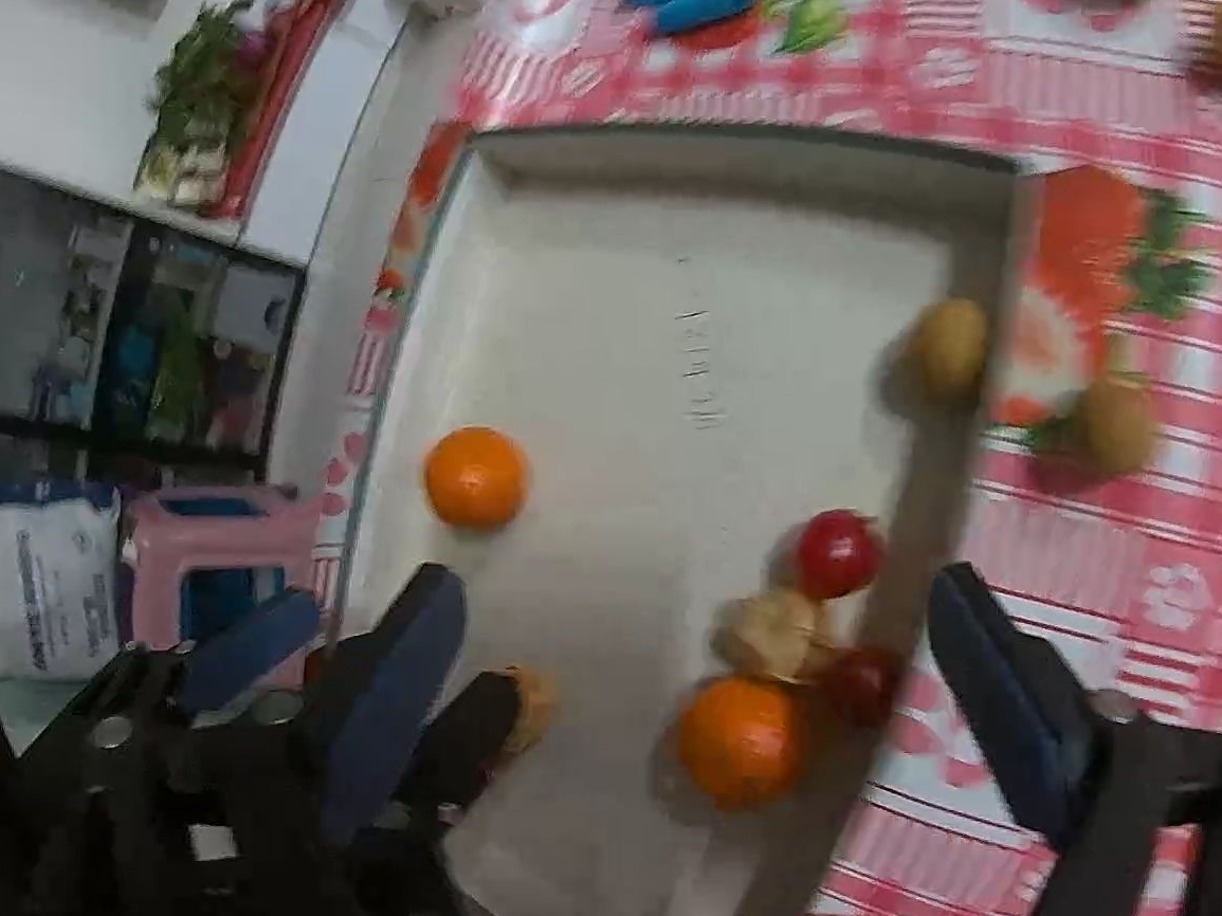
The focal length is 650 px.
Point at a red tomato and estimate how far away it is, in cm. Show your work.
Location: (837, 552)
Opposite edges: (833, 511), (839, 599)
Span in pixels = √((839 - 833)² + (599 - 511)²) = 88 px
Physical span ≈ 2.3 cm
Depth = focal length · physical span / span in pixels = 650 · 2.3 / 88 = 17.0 cm
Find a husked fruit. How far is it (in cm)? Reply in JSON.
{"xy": [776, 635], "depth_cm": 15.7}
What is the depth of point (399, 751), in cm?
7.8
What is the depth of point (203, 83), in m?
1.001
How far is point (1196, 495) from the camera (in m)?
0.136
